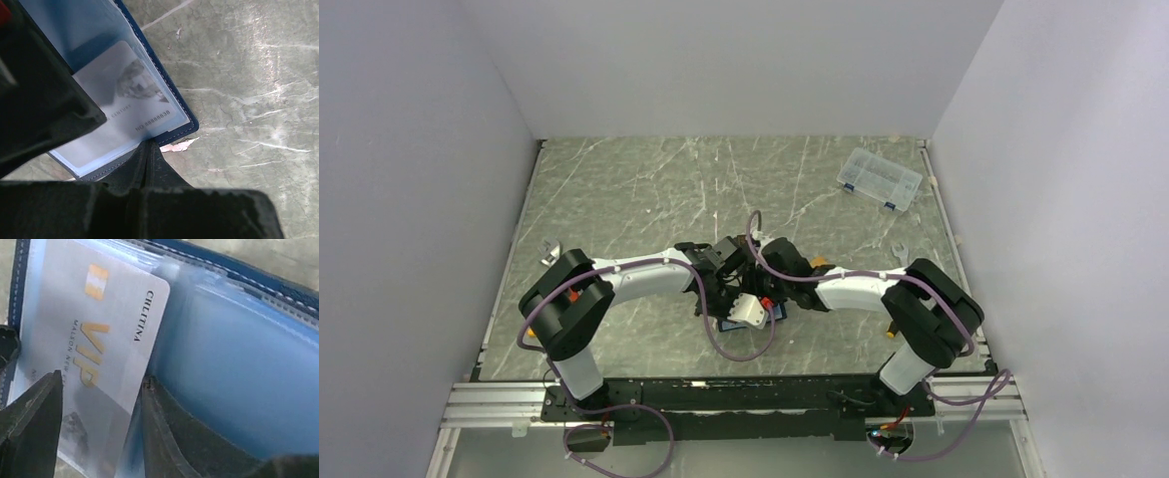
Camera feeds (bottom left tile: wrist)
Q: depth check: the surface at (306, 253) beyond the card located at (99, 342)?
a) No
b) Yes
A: a) No
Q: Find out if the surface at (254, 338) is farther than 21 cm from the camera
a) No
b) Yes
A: a) No
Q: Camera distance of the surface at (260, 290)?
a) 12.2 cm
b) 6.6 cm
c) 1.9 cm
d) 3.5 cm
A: a) 12.2 cm
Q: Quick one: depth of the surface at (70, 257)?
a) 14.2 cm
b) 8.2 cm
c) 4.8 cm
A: a) 14.2 cm
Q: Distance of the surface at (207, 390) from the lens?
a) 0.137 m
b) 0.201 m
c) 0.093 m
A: a) 0.137 m
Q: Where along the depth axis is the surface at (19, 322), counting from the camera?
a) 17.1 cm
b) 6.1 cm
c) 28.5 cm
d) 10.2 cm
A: a) 17.1 cm
